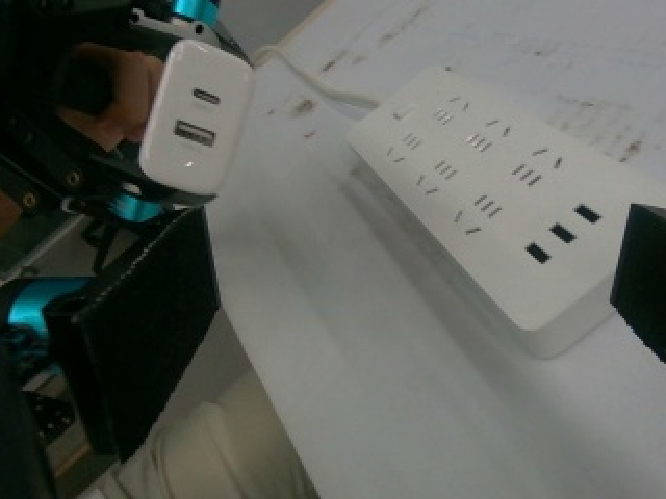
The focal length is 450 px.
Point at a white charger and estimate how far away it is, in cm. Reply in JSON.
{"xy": [205, 88], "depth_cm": 14.6}
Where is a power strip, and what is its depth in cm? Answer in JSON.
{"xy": [517, 196], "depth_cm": 22.5}
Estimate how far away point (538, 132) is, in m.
0.242
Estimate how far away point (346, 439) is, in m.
0.228
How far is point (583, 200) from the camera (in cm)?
20.5
